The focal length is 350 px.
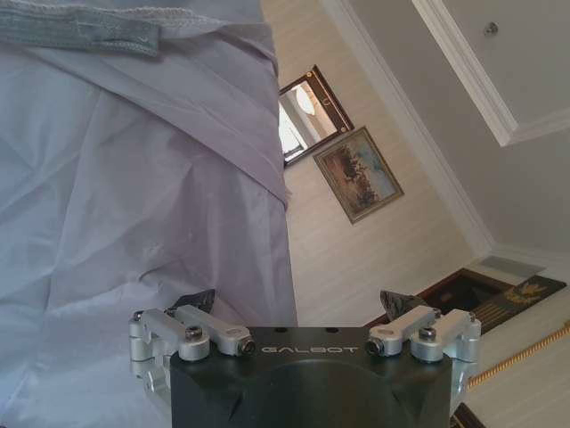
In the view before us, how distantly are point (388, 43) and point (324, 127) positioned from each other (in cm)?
96.9

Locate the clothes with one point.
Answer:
[134, 178]

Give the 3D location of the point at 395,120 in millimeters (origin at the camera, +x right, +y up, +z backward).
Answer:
(1188, 985, -3580)

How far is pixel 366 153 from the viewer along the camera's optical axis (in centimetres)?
358.5

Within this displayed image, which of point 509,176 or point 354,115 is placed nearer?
point 509,176

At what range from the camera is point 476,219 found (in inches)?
139.95

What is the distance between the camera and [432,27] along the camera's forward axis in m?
2.552

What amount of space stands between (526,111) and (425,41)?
92.5 centimetres

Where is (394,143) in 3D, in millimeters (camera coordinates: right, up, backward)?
(1170, 756, -3585)

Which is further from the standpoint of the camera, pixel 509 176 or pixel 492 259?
pixel 492 259

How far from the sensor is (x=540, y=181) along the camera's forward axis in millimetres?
2422

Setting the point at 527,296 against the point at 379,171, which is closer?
the point at 527,296

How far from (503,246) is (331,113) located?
2.137 meters

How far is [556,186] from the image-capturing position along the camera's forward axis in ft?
7.556

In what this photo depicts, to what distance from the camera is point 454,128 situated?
3042 millimetres

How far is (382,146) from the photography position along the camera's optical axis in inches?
141.39

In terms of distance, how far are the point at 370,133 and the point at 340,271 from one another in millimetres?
1461

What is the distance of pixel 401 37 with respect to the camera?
300.9 cm
